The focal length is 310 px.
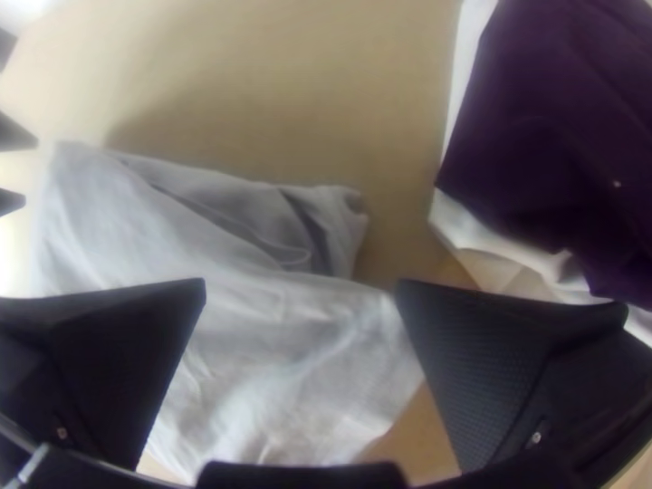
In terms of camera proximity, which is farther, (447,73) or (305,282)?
(447,73)

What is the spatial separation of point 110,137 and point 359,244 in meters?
0.226

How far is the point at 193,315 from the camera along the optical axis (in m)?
0.095

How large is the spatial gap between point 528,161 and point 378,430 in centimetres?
12.0

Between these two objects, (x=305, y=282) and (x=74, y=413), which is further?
(x=305, y=282)

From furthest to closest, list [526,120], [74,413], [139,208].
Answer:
1. [139,208]
2. [526,120]
3. [74,413]

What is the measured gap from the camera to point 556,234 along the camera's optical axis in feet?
0.361

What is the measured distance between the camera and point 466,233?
5.52 inches

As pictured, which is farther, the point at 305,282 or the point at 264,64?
the point at 264,64

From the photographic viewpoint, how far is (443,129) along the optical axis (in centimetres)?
16.1

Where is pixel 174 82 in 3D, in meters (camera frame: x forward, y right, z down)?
(0.198, -0.118, -0.124)

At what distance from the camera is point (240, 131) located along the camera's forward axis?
18.5 centimetres

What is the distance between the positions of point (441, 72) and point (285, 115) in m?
0.102

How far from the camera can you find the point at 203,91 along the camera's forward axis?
0.630 feet

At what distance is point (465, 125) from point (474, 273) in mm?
75

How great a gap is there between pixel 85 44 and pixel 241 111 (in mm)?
284

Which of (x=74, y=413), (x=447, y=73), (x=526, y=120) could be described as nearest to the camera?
(x=74, y=413)

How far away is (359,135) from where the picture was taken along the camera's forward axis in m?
0.170

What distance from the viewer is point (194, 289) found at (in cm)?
9.4

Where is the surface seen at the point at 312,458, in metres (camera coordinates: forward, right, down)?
(0.109, -0.004, 0.091)

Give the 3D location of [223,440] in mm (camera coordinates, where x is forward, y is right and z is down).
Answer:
(127, -48, 100)

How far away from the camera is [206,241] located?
0.399ft

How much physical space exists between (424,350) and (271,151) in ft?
0.467
